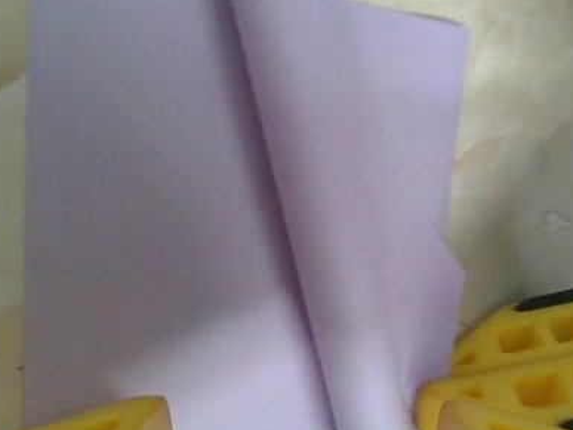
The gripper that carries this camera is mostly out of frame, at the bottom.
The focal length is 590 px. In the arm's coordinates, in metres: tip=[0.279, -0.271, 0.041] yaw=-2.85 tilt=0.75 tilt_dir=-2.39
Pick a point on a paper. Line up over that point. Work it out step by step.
Paper: pixel (166, 291)
Where the gripper would land: (222, 378)
Gap right in the picture ≈ -0.011 m
Gap up in the picture ≈ 0.019 m
Picture right, in the arm's axes = (cos(yaw), sin(yaw)) = (cos(-2.85), sin(-2.85)) = (-0.958, -0.287)
Picture up, in the arm's axes = (-sin(yaw), cos(yaw)) = (0.287, -0.958)
Move = gap right * picture right + gap up * picture up = -0.011 * (-0.958, -0.287) + 0.019 * (0.287, -0.958) = (0.016, -0.015) m
Goal = tip + move = (0.279, -0.271) + (0.016, -0.015) = (0.295, -0.286) m
Length of the move = sqrt(0.016^2 + (-0.015)^2) = 0.022 m
Lined up to begin with (within 0.02 m)? 0.022 >= 0.02, so no
